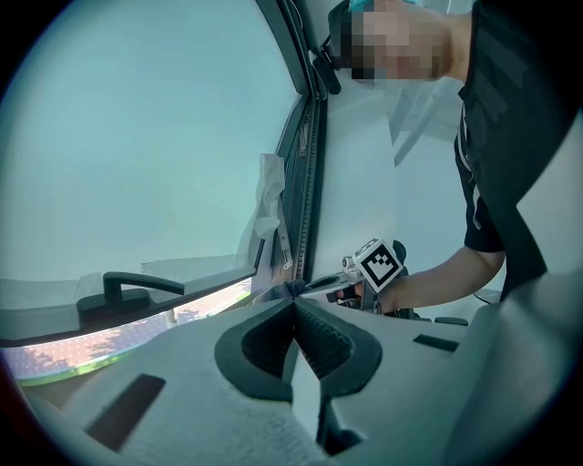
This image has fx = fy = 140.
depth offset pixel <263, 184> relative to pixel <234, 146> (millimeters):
115
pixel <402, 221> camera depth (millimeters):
723
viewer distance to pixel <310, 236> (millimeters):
456
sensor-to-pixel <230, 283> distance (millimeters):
349
